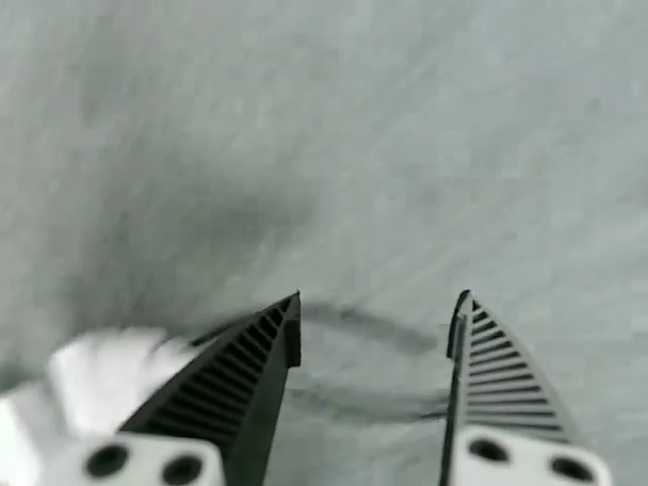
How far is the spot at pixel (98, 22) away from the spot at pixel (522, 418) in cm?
27.1 cm or so.
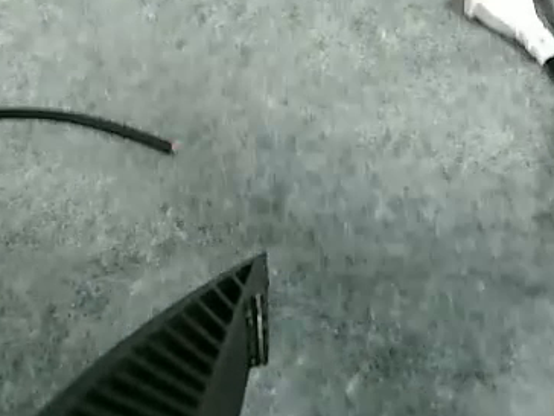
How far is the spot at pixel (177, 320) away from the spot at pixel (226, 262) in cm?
11.8 cm or so.
